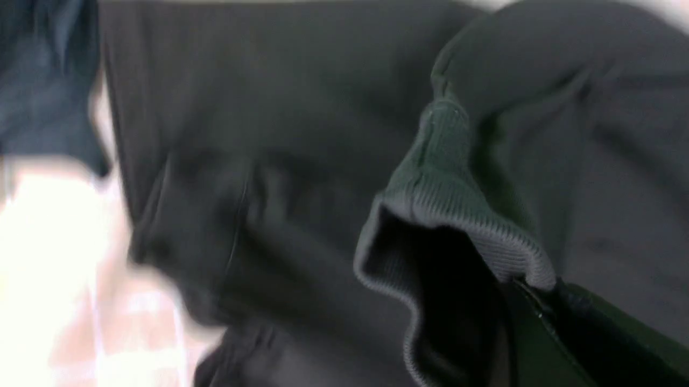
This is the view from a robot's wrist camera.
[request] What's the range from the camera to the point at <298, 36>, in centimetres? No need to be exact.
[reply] 34 cm
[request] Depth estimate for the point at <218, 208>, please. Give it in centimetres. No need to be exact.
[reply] 32 cm
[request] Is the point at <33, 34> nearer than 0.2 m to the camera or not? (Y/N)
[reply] N
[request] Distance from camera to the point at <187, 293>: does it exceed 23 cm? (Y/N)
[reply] Y
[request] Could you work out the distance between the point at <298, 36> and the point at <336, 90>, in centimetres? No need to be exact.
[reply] 5 cm
